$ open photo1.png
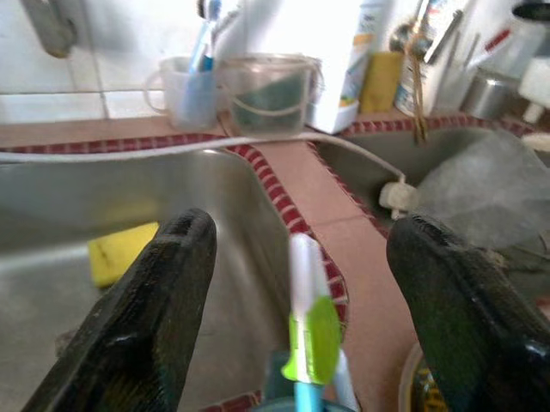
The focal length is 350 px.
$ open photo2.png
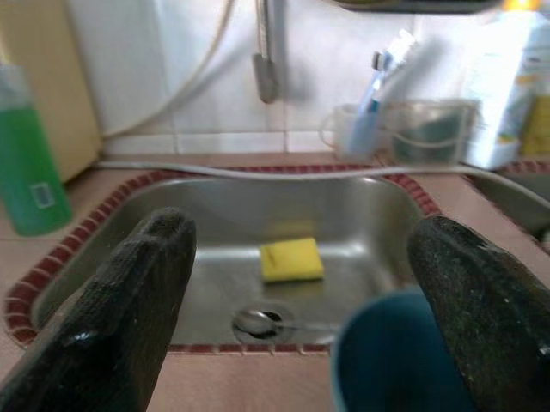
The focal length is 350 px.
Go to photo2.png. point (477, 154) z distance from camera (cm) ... 50.1
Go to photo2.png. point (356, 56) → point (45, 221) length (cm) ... 47.6
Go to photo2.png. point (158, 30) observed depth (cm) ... 51.4
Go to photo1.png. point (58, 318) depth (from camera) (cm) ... 40.1
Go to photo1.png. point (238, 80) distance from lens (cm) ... 39.7
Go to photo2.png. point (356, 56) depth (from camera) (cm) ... 52.9
